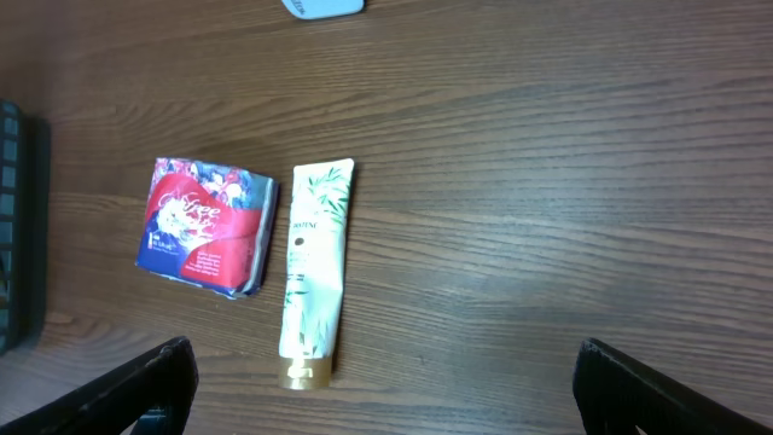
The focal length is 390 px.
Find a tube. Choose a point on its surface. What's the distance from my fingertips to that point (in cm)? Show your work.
Where the fingertips would meet: pixel (382, 359), depth ≈ 9.5 cm
Tube: pixel (323, 179), depth ≈ 38.2 cm
Ahead = object depth - fingertip depth = 38.2 - 9.5 = 28.7 cm
Right of the fingertips ≈ -5.8 cm
Down from the fingertips ≈ -7.0 cm
Total distance = √(ahead² + right² + down²) = √(28.7² + (-5.8)² + (-7.0)²) = 30.1 cm
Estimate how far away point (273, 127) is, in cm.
43.9
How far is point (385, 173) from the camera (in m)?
0.387
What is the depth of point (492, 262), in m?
0.342
